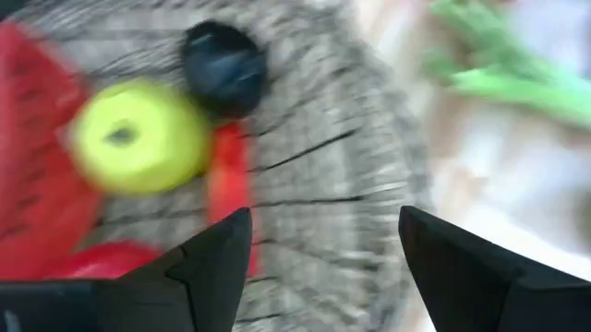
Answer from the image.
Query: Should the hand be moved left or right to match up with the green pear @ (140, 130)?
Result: Left.
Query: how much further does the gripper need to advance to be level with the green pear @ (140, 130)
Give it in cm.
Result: Roughly 6.4 cm.
